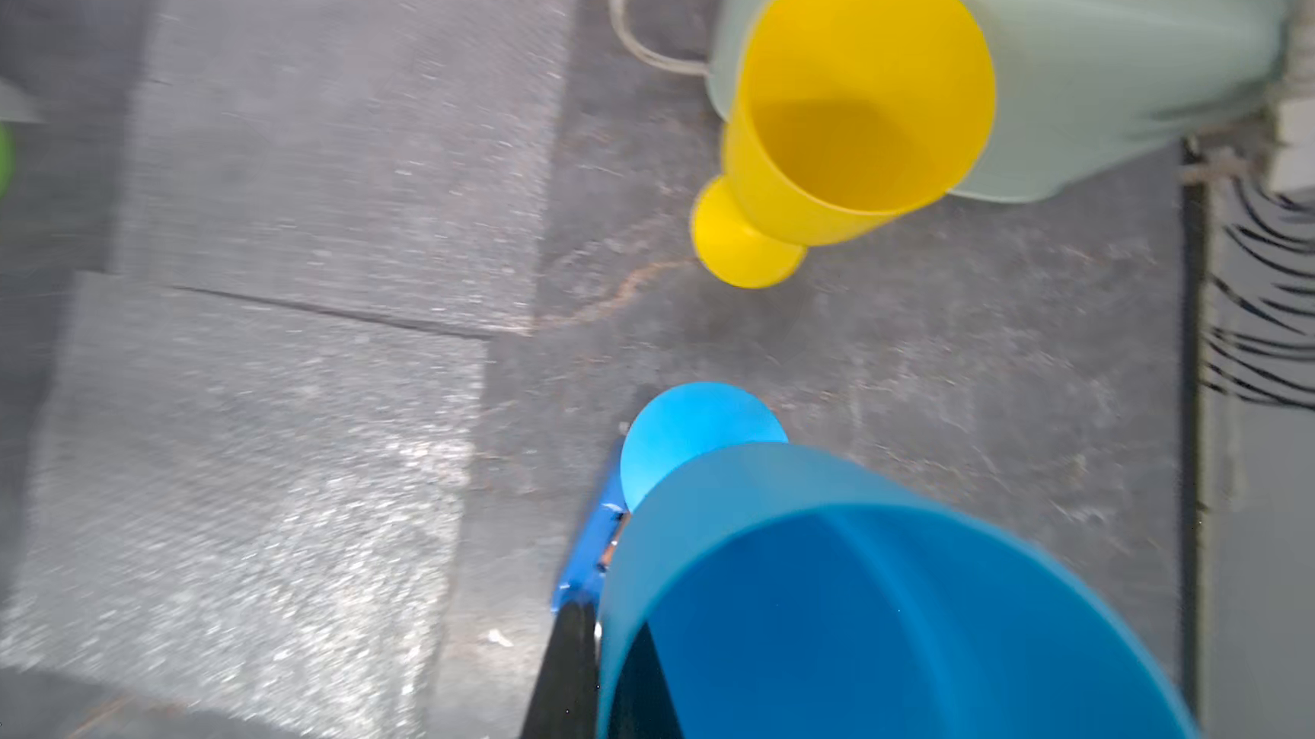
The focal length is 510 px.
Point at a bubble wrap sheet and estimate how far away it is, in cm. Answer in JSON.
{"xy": [253, 454], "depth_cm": 34.6}
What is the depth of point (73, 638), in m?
0.346
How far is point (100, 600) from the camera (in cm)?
34.6
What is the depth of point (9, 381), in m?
0.359
